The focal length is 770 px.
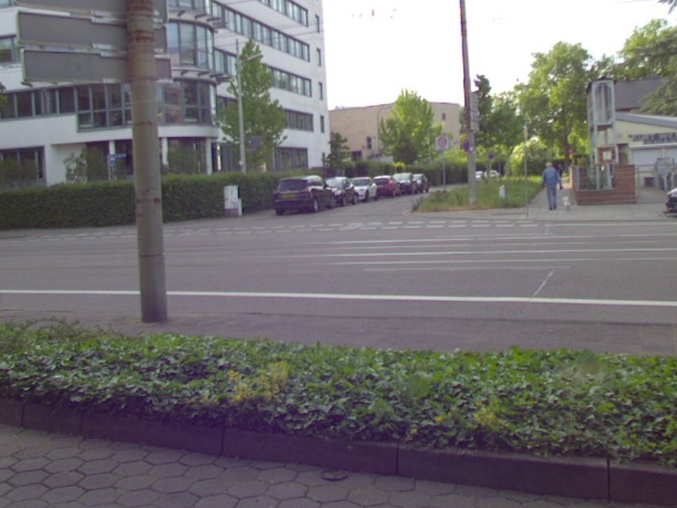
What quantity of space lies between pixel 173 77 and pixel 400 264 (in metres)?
6.42

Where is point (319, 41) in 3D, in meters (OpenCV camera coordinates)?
(-1.82, -19.76, 72.48)

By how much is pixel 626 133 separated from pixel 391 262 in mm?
32811

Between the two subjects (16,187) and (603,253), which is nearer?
(603,253)

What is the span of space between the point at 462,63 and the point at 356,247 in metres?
14.0

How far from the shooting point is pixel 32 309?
39.3ft

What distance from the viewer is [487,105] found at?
3880 cm

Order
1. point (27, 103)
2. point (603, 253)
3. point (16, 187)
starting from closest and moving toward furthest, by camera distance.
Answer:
1. point (603, 253)
2. point (16, 187)
3. point (27, 103)

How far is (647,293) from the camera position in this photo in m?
10.4

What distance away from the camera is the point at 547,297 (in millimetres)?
10524

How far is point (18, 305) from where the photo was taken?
12185 mm

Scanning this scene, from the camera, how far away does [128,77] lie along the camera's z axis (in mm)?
9110

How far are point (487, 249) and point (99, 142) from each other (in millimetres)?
29506

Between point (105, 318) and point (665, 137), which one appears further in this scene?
point (665, 137)

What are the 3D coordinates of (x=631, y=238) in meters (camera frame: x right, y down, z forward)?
(6.44, -0.36, 17.35)

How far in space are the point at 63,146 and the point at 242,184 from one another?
12.7 m

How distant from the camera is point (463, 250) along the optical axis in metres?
16.5

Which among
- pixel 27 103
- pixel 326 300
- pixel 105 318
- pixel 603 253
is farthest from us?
pixel 27 103

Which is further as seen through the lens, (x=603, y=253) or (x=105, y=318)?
(x=603, y=253)

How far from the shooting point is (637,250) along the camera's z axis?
15.2m

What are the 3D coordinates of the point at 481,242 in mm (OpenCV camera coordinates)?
(3288, -276, 18114)

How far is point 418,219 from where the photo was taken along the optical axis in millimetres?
28707

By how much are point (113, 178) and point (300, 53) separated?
33.2 metres
